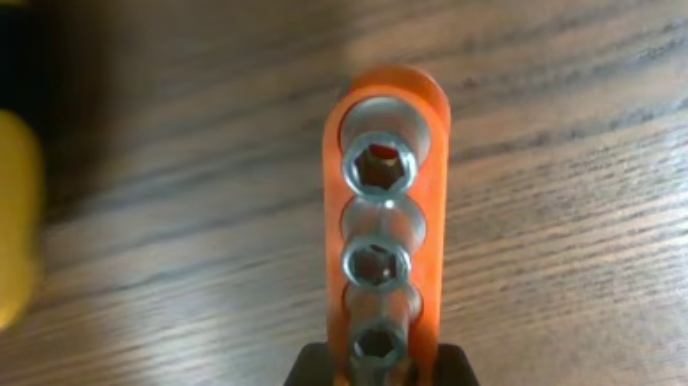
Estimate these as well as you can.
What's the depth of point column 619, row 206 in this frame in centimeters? 10.8
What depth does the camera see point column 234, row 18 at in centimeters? 10.3
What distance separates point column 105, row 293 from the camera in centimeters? 13.5
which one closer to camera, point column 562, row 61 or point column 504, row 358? point column 562, row 61
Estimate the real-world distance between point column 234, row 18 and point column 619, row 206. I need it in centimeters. 8.0
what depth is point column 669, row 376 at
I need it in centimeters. 12.3
